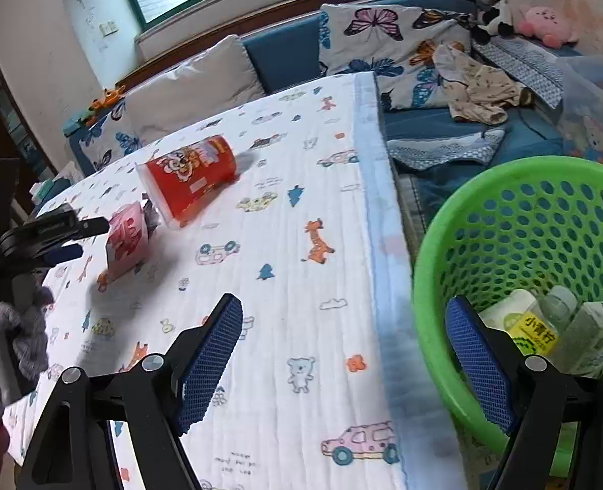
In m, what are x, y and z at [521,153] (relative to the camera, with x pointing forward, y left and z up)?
(0.633, -0.556, 0.226)

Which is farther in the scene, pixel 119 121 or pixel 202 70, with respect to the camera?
pixel 119 121

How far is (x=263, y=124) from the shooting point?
0.49m

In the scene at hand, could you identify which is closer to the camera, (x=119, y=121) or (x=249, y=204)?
(x=249, y=204)

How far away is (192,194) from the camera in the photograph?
35.6cm

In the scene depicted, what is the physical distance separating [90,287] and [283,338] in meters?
0.31

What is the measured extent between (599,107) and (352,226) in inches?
24.24

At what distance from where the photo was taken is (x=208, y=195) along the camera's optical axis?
1.290ft

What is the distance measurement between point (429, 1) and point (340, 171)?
1.16 meters

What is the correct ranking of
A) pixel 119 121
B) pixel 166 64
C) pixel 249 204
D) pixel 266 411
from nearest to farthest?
pixel 266 411 < pixel 249 204 < pixel 119 121 < pixel 166 64

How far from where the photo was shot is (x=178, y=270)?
1.039 ft

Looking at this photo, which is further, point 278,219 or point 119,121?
point 119,121

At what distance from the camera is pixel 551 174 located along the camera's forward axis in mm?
223

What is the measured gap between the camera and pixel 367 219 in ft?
0.88

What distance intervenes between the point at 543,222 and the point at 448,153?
534 mm

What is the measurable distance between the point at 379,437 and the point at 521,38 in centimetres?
118.9

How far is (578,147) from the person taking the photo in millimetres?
506

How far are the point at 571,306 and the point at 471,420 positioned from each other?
223mm

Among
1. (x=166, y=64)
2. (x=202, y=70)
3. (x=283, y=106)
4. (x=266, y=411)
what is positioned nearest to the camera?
(x=266, y=411)

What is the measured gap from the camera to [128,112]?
3.927 feet

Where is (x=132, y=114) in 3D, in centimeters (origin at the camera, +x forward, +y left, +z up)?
(118.8, 78.7, 56.0)

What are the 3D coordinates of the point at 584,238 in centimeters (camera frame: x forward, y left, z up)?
(23.7, -30.4, -0.2)

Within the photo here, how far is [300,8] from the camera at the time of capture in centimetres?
120.9
